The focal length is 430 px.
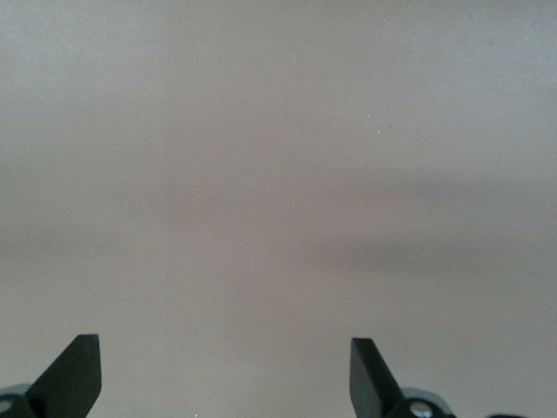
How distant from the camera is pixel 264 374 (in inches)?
24.04

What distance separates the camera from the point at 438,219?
0.558 metres

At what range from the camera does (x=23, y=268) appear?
1.801ft

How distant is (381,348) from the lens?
1.990ft

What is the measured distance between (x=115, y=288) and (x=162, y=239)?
0.098 m

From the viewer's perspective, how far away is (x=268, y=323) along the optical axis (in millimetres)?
589

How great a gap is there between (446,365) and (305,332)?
20.7cm

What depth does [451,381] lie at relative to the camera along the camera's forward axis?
62.6cm

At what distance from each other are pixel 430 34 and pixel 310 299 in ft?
1.188

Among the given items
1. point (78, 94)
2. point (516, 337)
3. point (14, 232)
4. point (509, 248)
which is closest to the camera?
point (78, 94)

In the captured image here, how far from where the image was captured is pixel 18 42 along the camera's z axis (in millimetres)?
471

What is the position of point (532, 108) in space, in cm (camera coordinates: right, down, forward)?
(30.7, -12.3, 52.4)

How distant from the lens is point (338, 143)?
525mm

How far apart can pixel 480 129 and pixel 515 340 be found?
0.997ft

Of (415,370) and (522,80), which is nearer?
(522,80)

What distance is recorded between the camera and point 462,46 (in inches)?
19.69

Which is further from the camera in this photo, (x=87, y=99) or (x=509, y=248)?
(x=509, y=248)

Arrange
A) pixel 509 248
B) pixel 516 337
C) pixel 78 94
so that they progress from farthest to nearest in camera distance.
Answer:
pixel 516 337, pixel 509 248, pixel 78 94

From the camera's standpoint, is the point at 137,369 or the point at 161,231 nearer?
the point at 161,231

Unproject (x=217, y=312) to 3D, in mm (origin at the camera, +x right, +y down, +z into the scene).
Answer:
(-84, 141, 580)

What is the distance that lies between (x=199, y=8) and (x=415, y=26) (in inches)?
9.83

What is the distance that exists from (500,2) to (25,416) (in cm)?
57.6

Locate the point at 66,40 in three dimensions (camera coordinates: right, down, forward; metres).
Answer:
(-0.247, -0.197, 0.474)
